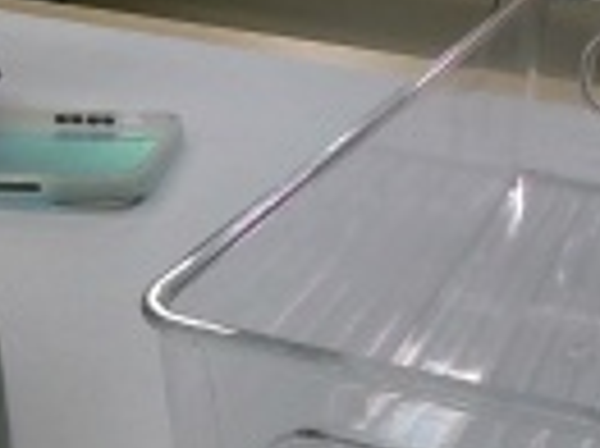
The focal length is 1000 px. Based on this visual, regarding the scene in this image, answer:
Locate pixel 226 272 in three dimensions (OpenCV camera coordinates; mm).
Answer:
(-12, 8, 174)

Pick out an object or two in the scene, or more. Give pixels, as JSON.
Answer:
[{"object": "clear bin", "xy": [515, 377]}]

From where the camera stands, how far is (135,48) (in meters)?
0.535

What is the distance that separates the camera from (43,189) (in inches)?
14.17

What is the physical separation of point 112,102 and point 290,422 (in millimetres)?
331

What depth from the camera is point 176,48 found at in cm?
53.5

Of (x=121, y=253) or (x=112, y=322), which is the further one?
(x=121, y=253)

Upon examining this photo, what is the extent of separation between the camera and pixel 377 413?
0.458 feet

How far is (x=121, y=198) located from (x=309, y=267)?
169mm

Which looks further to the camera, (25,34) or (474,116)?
(25,34)

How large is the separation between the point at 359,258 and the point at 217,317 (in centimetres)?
6.5

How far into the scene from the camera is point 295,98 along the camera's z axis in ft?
1.522

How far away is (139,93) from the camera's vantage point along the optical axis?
1.530 feet

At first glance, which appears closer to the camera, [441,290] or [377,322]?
[377,322]

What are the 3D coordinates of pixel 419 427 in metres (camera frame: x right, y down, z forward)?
(0.017, 0.029, 0.138)

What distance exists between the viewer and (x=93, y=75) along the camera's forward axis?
0.493m

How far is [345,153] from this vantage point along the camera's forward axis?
0.696 ft

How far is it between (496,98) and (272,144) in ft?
0.392
